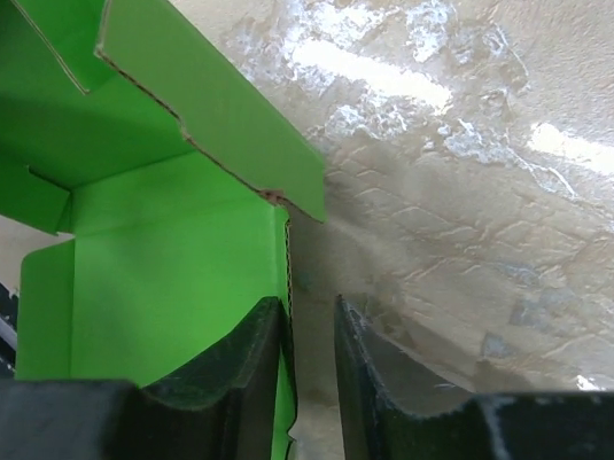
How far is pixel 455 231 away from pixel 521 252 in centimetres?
2.3

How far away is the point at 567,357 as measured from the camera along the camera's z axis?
5.54 inches

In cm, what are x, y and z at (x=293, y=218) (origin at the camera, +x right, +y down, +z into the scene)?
(-0.6, -0.5, 18.6)

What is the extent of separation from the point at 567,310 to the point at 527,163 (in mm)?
49

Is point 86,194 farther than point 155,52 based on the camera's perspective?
Yes

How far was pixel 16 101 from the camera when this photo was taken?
155 mm

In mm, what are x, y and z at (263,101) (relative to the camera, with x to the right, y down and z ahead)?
(-13, -37, 133)

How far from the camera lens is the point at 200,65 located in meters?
0.110

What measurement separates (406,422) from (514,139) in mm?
128

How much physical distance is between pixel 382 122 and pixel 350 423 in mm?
110

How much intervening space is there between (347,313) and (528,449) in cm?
9.5

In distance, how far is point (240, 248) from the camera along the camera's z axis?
166 mm

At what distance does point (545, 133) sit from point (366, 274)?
77 millimetres

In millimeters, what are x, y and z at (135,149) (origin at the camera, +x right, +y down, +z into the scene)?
(-68, -32, 180)

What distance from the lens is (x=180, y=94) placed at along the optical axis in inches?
4.06

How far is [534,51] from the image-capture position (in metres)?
0.144

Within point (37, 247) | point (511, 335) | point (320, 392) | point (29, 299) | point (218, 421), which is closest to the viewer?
point (218, 421)

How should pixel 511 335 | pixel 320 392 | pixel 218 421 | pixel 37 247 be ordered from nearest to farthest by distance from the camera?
pixel 218 421
pixel 511 335
pixel 320 392
pixel 37 247

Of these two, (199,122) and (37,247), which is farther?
(37,247)

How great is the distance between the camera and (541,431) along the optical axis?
0.031m

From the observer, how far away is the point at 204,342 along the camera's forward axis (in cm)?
17.2

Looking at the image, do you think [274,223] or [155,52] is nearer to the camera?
[155,52]

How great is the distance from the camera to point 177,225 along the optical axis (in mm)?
181
